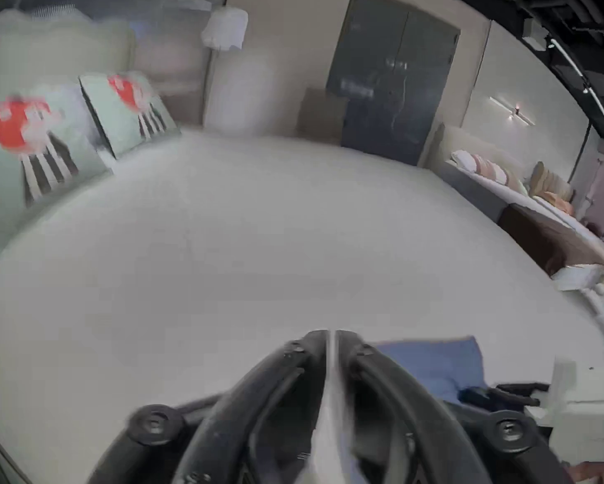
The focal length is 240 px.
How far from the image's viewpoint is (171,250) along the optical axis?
13.34 inches

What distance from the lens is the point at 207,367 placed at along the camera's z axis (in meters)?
0.208

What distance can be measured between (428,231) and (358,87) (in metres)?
2.468

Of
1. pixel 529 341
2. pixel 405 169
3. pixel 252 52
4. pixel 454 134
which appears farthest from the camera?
pixel 454 134

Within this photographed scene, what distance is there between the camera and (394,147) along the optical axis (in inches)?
105.74

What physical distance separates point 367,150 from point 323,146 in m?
1.808

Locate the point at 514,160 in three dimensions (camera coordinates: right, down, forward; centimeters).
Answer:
(318.2, -125.3, 242.6)

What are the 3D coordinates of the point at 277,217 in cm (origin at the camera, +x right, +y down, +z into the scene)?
(-5.0, -4.9, 47.6)

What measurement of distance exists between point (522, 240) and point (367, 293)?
176.2 cm

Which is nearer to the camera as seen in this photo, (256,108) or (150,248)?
(150,248)

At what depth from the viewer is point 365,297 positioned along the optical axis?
330 millimetres

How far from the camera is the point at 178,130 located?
36.90 inches

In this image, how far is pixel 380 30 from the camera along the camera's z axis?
6.043 feet

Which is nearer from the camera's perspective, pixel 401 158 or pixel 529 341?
pixel 529 341

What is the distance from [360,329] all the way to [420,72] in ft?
10.221

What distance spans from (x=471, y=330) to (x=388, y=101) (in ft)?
9.355

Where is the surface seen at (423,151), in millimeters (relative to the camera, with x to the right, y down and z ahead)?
(1588, -1216, 2692)

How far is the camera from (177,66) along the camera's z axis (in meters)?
1.509

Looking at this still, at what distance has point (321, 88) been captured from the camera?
89.64 inches

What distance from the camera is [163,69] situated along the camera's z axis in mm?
1355

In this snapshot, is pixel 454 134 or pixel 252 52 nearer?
pixel 252 52

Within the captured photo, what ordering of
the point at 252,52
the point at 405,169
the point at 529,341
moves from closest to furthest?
the point at 529,341, the point at 405,169, the point at 252,52

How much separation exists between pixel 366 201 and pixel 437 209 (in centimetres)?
30.6
